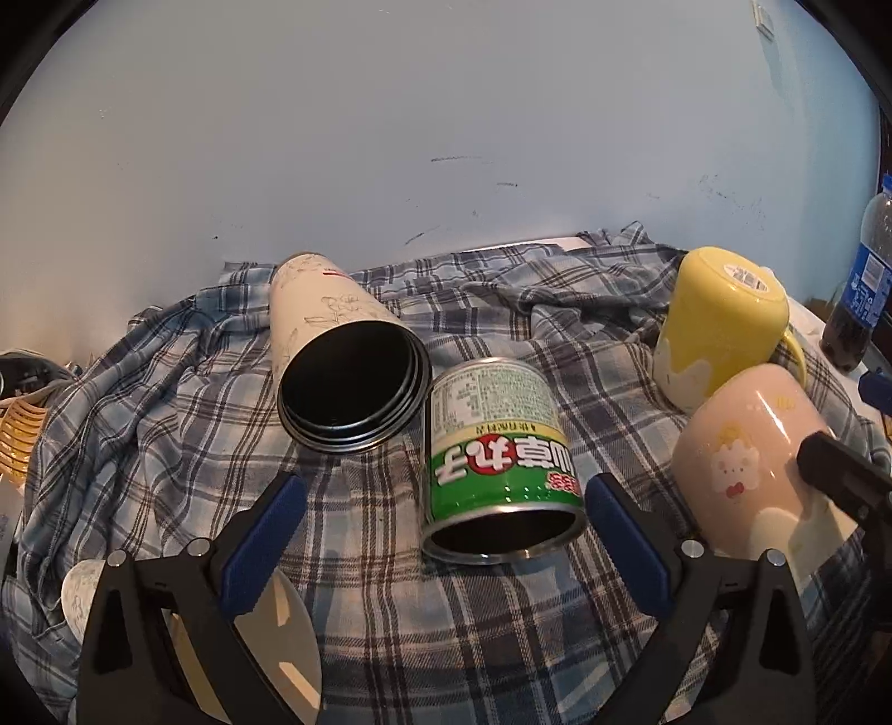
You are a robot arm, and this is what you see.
**When the plaid cloth at pixel x=168, y=439 is dragged toward the photo's centre, which side of it trails, right or left?**
Left.

**If air were blown at the yellow mug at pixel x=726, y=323 from the outside inward toward the photo's middle, which way would the yellow mug be pushed, left or right?**
Left.

**Suppose the yellow mug moved straight down the image without any sideways drift. Would it end up in the right half of the frame?**
Yes.

